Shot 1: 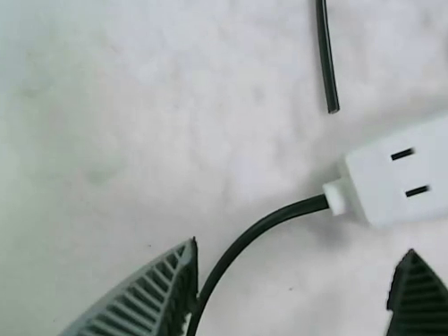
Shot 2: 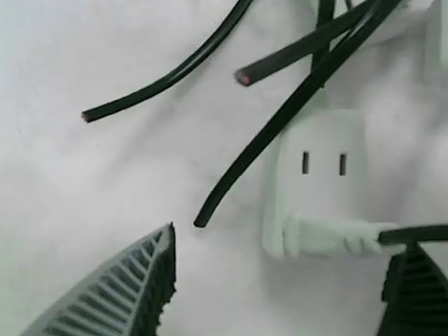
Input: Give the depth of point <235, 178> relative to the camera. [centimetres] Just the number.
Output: 15.3
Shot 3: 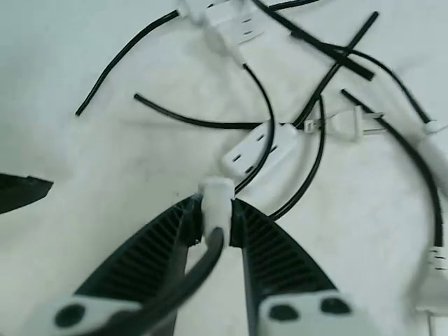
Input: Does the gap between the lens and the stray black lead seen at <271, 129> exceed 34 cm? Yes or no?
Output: No.
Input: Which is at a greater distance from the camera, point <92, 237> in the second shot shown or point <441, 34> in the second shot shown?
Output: point <92, 237> in the second shot shown
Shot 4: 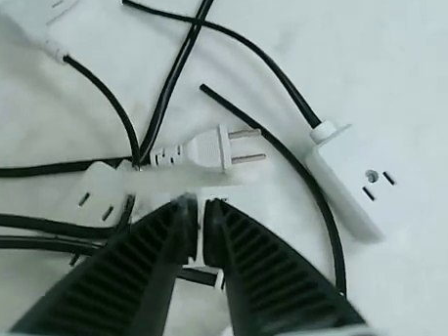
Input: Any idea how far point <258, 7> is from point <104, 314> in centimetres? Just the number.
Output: 19.2
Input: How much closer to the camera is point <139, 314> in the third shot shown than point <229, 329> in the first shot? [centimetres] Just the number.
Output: 7.5
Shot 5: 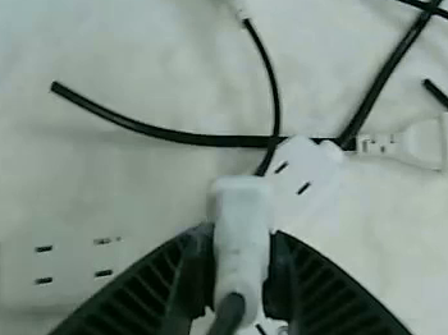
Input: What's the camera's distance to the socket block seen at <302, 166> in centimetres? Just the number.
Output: 21.6
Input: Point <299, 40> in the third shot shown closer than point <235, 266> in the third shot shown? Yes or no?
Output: No.
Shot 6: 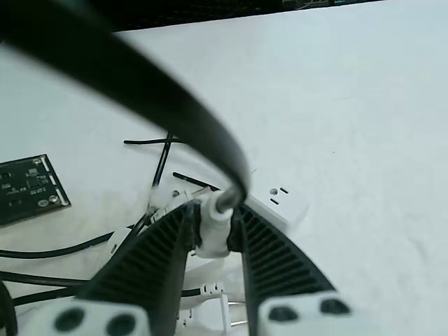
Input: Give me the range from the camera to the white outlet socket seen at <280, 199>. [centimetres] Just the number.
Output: 22.6
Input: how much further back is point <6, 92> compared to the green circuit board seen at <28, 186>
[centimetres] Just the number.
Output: 9.0
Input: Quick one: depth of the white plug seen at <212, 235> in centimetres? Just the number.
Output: 12.3
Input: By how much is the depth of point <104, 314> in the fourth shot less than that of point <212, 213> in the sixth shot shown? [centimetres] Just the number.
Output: 3.2
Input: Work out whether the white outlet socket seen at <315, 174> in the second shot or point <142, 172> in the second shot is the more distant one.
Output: point <142, 172> in the second shot
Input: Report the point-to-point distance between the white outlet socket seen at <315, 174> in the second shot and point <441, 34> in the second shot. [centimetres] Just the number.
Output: 5.8
